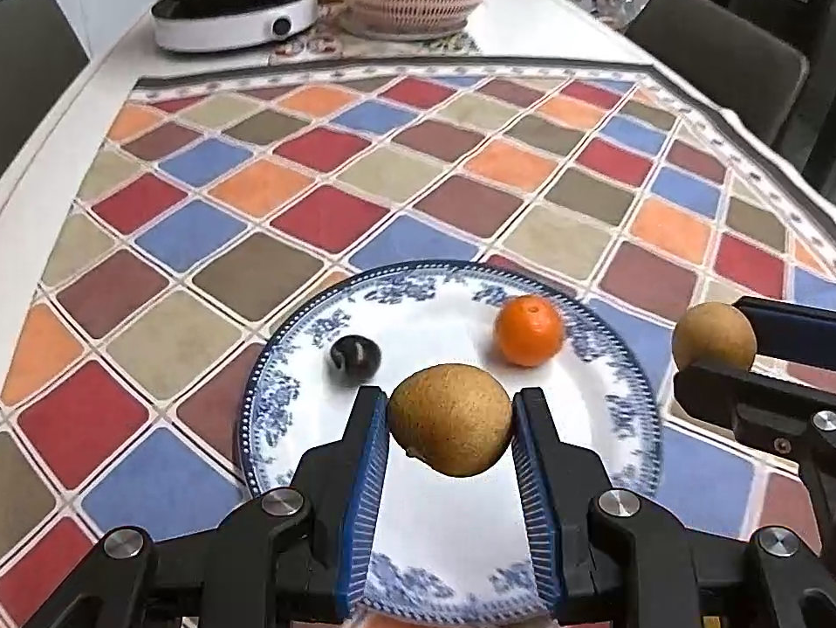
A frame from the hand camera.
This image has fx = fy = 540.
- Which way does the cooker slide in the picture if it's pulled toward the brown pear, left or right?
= right
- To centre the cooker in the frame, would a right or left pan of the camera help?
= left
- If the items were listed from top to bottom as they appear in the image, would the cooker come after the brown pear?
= no
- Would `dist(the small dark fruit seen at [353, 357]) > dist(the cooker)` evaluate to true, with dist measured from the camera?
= no
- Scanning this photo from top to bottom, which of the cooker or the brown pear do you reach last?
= the brown pear
